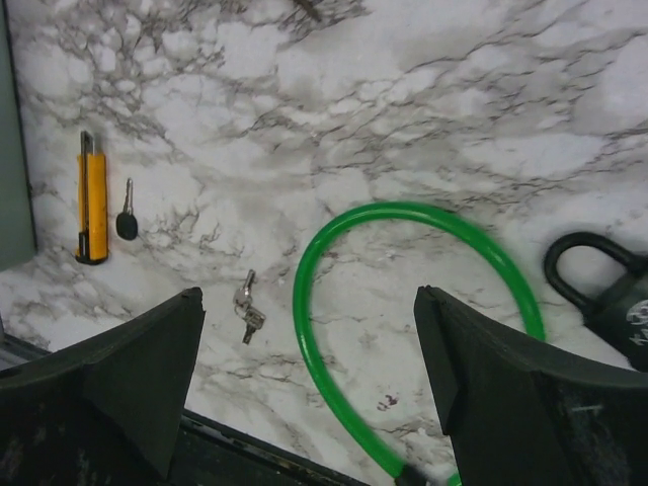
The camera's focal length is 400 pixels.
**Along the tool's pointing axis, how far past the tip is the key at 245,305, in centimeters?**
11.1 cm

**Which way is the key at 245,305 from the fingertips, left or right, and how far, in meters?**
0.068 m left

